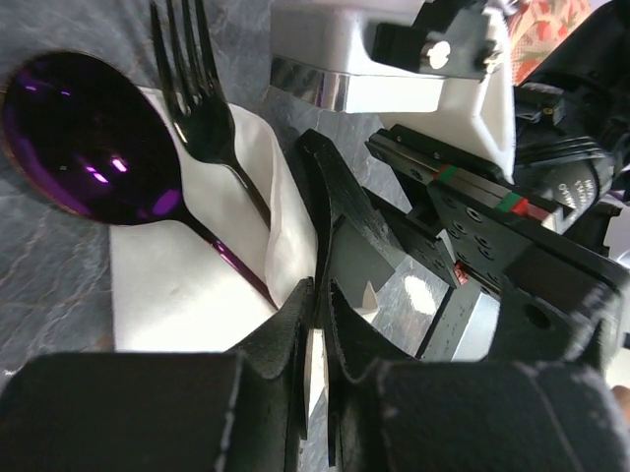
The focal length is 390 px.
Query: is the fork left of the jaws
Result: yes
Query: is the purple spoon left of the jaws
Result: yes
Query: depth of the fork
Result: roughly 0.133 m
